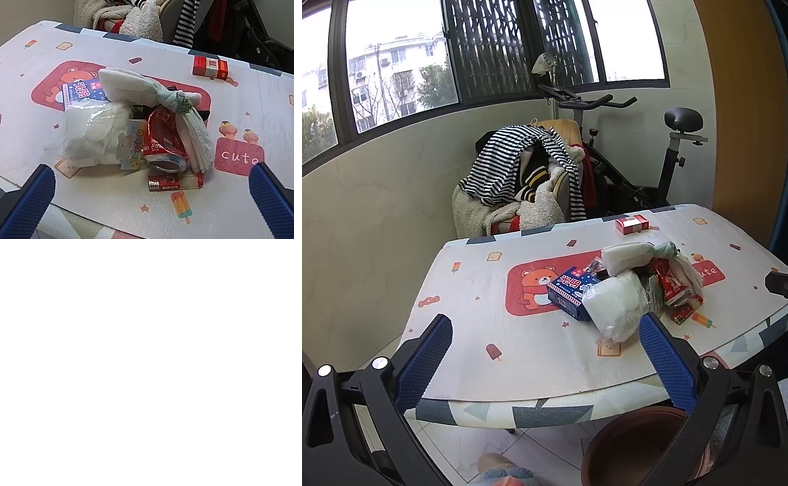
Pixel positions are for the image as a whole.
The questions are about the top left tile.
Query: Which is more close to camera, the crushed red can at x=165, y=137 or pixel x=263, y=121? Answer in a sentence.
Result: The crushed red can at x=165, y=137 is closest.
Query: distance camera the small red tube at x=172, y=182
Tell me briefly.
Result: Looks like 35.3 centimeters.
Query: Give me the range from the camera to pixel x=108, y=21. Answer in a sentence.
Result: It's about 94.4 centimeters away.
